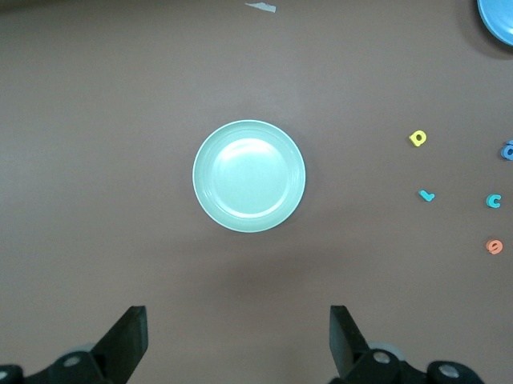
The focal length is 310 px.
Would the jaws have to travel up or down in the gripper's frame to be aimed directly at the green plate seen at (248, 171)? Move the gripper up.
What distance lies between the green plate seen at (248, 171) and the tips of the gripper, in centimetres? It measures 40.7 centimetres.
